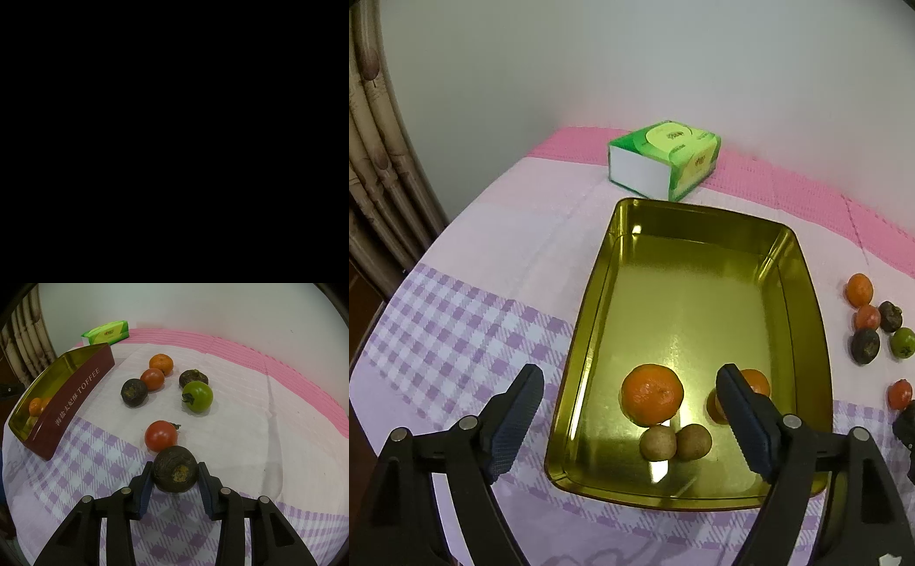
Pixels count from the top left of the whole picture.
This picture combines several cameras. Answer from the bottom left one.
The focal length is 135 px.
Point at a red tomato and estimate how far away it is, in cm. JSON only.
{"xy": [160, 436], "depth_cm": 11.8}
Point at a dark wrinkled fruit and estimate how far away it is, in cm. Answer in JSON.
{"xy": [174, 469], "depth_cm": 10.1}
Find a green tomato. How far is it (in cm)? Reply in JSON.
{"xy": [198, 396], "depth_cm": 14.2}
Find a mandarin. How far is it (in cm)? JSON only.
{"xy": [160, 364], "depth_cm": 18.5}
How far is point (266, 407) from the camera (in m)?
0.173
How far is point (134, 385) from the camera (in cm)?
15.6
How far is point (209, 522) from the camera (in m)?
0.099
